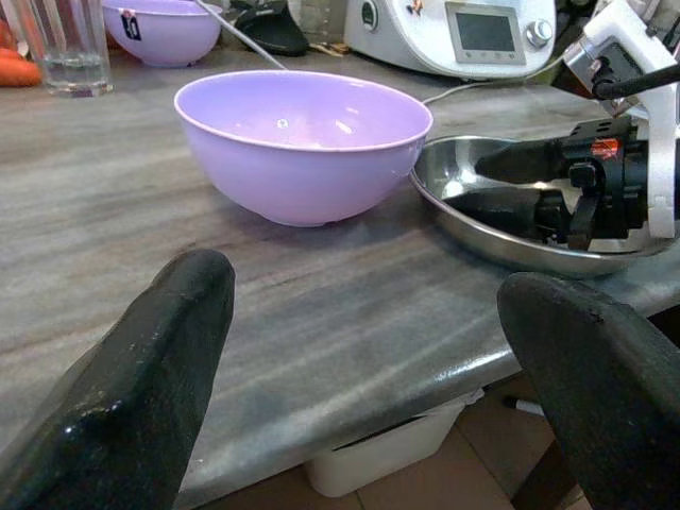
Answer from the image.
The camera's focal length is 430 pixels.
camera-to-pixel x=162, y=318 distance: 68 mm
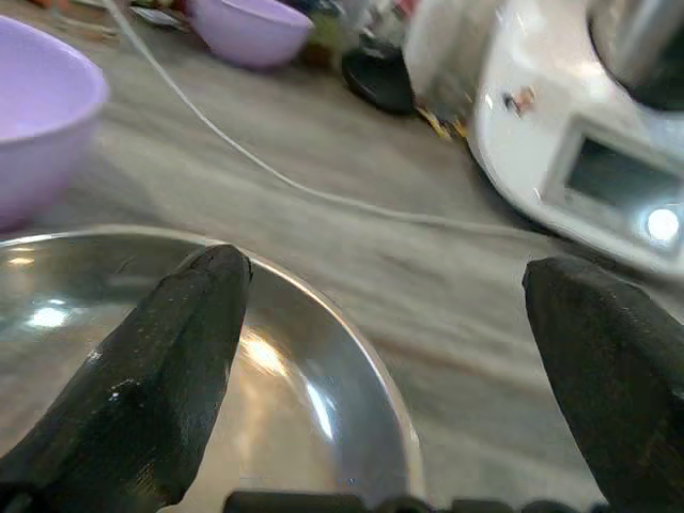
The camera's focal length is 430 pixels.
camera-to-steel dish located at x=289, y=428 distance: 149 mm
